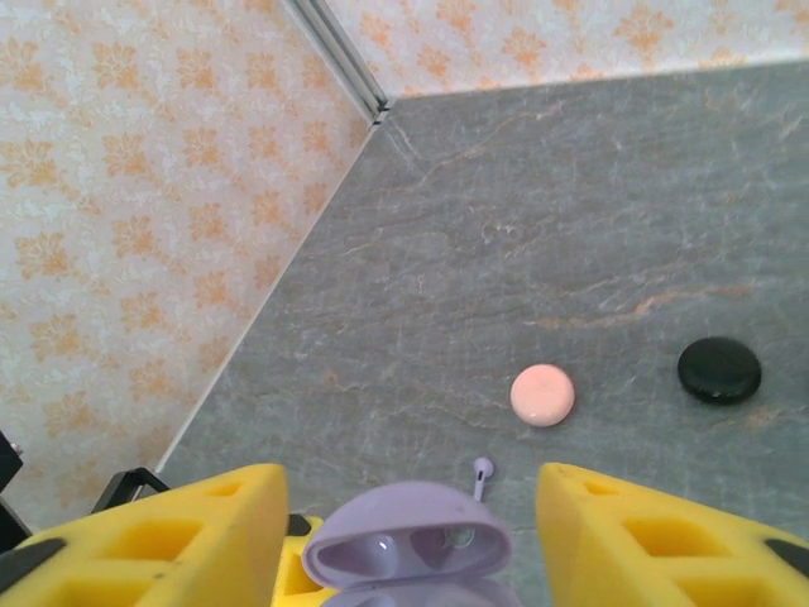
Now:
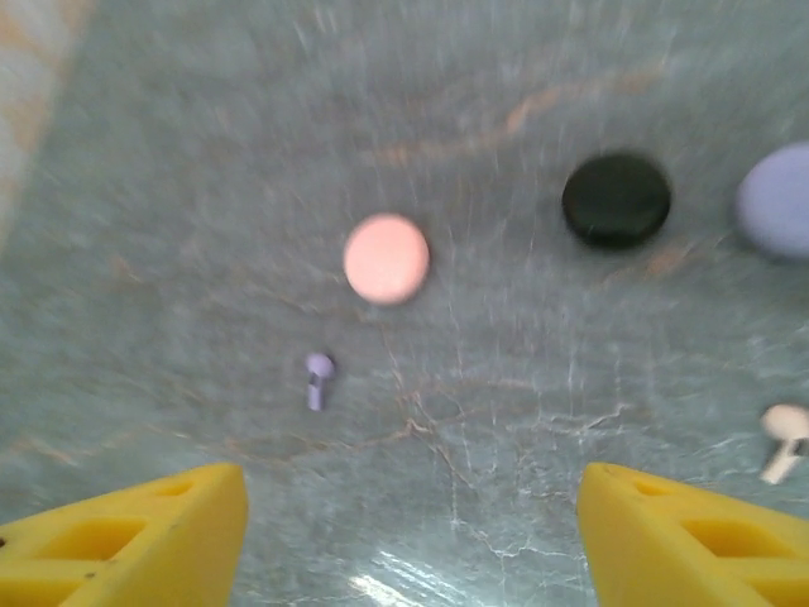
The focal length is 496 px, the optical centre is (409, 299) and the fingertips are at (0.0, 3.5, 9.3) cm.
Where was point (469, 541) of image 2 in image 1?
out of view
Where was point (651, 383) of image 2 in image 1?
[752, 511]
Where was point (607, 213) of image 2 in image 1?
[712, 378]
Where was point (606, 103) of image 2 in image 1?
[710, 304]
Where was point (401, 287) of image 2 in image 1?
[552, 416]
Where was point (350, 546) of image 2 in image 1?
out of view
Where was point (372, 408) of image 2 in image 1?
[522, 505]
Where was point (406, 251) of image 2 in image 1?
[559, 390]
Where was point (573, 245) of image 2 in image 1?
[686, 400]
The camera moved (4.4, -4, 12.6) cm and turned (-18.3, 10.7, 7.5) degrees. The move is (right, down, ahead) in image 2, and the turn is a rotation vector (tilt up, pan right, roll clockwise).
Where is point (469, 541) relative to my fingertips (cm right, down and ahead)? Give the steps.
Match in image 1: out of view, so can't triangulate
Estimated depth: about 24.5 cm
Right of the camera: about 3.0 cm
Down from the camera: about 12.1 cm
Offset = (right, down, depth) - fingertips = (3.0, 12.1, 24.5) - (0.0, 3.5, 9.3) = (3.0, 8.6, 15.2) cm
Would the fingertips close on that exact spot? no
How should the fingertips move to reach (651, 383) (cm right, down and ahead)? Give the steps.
Match in image 1: (752, 511)
Lens distortion: small
Corrected for the turn = (752, 511) rotated by (18.3, -10.7, -7.5) degrees = (624, 297)
Disparity in y = 297 - 383 = -86 px
Pixels from centre = 297 - 299 = -2 px
Depth = (focal length * move down - pixels from centre * move ahead) / disparity = (496 * (-4) - (-2) * 12.6) / (-86) = (-1984 - (-25.2)) / (-86) = -1958.8 / (-86) = 22.8 cm
Right of the camera = (x - centre x) * depth / focal length = (651 - 409) * 22.8 / 496 = 11.1 cm
Down from the camera = (y - centre y) * depth / focal length = (383 - 299) * 22.8 / 496 = 3.9 cm
Offset = (right, down, depth) - fingertips = (11.1, 3.9, 22.8) - (0.0, 3.5, 9.3) = (11.1, 0.4, 13.5) cm
Would the fingertips close on that exact spot? no
